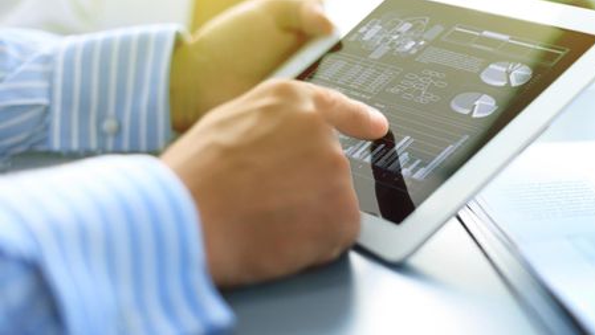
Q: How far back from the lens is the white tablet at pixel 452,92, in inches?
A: Close to 28.9 inches.
